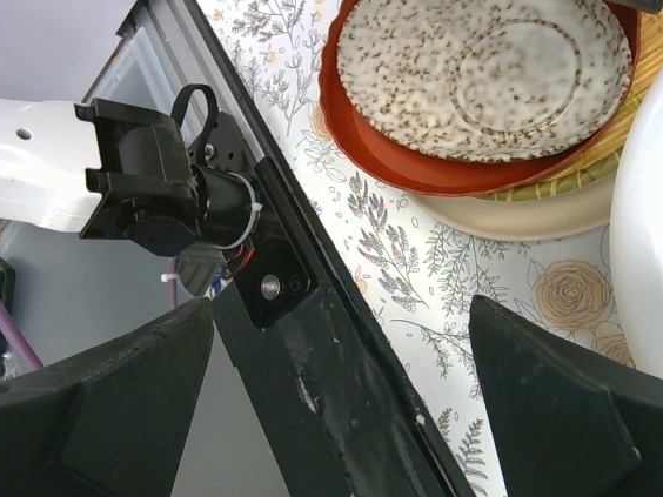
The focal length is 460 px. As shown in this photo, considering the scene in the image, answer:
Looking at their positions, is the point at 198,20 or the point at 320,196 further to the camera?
the point at 198,20

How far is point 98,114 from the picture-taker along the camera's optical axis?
0.279 meters

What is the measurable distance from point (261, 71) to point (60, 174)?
0.714ft

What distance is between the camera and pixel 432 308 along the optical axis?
299mm

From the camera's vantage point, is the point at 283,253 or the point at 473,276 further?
the point at 283,253

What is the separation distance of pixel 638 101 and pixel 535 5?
0.076 metres

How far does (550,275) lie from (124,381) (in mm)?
237

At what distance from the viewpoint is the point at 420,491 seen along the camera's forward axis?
0.296m

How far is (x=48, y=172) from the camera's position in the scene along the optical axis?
24.6 cm

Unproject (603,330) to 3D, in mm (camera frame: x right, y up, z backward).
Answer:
(146, -44, -242)

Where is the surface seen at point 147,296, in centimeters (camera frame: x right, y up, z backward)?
(-18.9, -5.0, -47.8)

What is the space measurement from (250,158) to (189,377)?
0.998 feet

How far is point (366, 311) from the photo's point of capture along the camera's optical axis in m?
0.331

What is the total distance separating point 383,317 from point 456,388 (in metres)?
0.067

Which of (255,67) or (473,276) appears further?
(255,67)

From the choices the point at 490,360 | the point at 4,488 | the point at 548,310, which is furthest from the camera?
the point at 548,310

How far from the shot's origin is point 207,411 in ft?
1.353

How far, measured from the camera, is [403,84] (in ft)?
0.911

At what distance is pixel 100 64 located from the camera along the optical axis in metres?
0.573

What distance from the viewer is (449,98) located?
0.861 feet

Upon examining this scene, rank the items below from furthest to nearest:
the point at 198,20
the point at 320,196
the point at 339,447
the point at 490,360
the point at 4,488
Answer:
the point at 198,20, the point at 320,196, the point at 339,447, the point at 490,360, the point at 4,488

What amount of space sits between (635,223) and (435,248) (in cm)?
18.8

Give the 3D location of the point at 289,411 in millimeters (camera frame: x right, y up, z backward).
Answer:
(-32, -127, -358)
